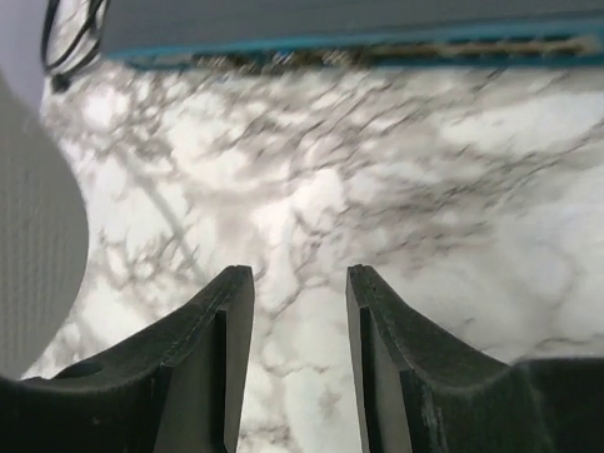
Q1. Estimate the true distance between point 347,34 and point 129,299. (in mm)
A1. 315 mm

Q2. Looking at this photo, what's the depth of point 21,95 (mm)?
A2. 699 mm

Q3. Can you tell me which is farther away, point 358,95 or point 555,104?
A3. point 358,95

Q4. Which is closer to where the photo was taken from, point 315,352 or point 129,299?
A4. point 315,352

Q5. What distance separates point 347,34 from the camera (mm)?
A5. 240 mm

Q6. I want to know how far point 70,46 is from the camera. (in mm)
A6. 594 mm

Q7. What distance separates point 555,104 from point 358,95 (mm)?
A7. 113 mm

